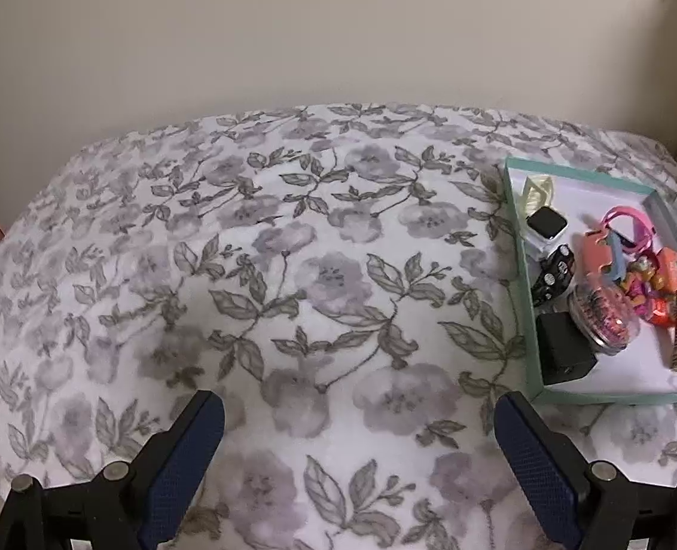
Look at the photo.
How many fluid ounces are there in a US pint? 16 fluid ounces
Point x=473, y=280 is how far from the camera in inches? Say it as you would aloud. thirteen inches
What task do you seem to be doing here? Perhaps picking up or sorting small items
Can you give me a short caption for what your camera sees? A two-fingered gripper reaches over a flowery cover beside a shallow box of colorful odds and ends.
how far away is point x=83, y=366 from the camera in this shot
Give it in inches. Say it as you would aloud. twelve inches
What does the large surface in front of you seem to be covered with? Soft fabric
Estimate the camera's range to point x=480, y=489. Give it in inches. Say it as you would aloud. eight inches
How much distance separates the camera from the floral blanket at x=268, y=273 in inches? Say it as you would aloud. fourteen inches
